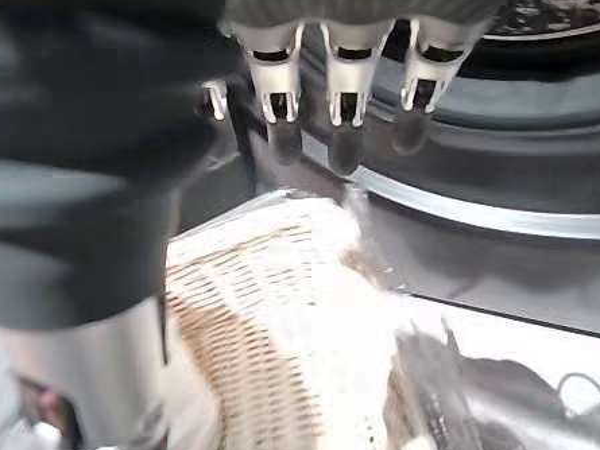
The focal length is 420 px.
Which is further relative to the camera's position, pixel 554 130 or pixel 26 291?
pixel 554 130

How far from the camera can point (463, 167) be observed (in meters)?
0.32

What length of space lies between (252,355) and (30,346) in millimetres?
248

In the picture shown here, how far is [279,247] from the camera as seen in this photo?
0.28m

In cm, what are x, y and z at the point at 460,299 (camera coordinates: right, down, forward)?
(17.0, 8.0, 44.9)

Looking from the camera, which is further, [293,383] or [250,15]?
[293,383]

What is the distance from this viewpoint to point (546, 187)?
0.29m

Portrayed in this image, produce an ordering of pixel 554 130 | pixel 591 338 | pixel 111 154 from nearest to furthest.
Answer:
pixel 111 154, pixel 554 130, pixel 591 338

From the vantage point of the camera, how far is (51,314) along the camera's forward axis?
6.1 centimetres

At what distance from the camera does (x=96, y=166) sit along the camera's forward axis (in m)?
0.05

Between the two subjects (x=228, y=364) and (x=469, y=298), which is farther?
(x=469, y=298)

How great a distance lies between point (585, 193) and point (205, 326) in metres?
0.27

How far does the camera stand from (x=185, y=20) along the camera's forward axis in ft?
0.18

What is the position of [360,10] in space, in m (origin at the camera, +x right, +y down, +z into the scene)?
(0.010, -0.035, 0.074)

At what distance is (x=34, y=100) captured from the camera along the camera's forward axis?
0.05 metres

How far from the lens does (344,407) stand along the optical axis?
0.917ft

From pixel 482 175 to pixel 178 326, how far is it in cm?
24.4

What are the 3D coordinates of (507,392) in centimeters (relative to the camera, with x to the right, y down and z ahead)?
(20.7, 16.8, 41.8)

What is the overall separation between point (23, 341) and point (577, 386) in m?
0.47

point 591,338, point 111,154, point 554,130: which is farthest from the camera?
point 591,338

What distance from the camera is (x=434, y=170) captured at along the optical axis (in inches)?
12.94

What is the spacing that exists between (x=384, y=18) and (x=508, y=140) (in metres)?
0.24

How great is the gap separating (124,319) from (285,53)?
9.1cm
